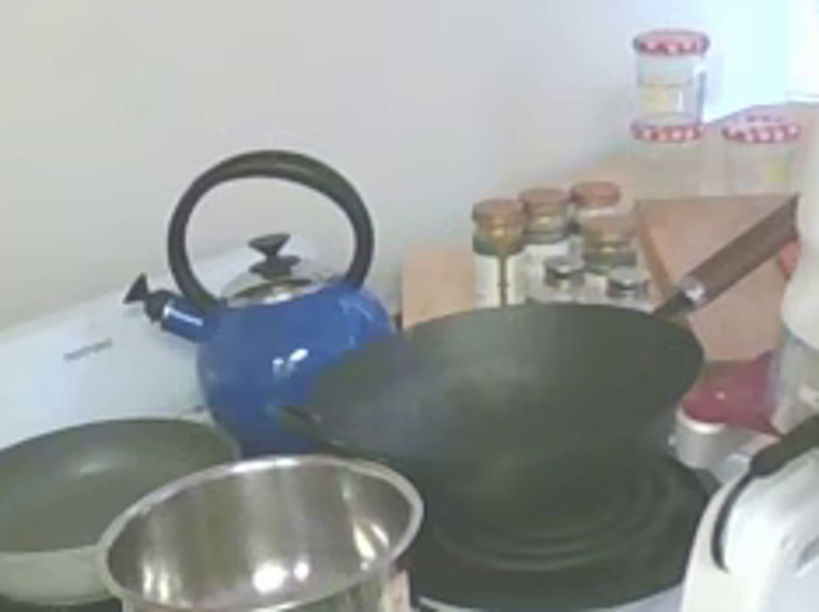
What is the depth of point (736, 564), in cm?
54.8
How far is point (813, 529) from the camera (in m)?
0.559
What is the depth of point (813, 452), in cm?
56.4
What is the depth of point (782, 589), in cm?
56.0
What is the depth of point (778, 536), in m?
0.540
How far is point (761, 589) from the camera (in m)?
0.547
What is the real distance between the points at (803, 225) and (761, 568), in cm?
13.7
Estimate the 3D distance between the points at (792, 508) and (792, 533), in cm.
1.1
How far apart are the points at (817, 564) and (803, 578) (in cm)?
1.0
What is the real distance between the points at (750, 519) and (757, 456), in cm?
2.5
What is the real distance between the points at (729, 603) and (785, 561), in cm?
2.8
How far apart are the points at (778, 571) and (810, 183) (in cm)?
15.5
